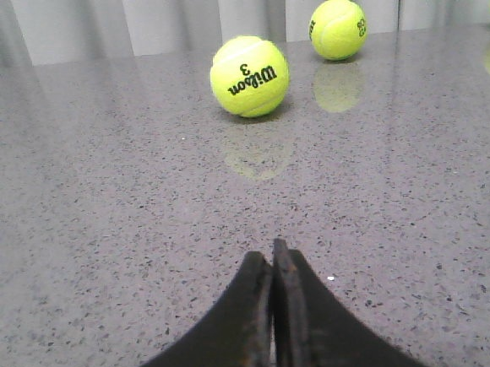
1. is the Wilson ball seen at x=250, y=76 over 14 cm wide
No.
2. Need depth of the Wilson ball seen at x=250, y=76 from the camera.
0.331 m.
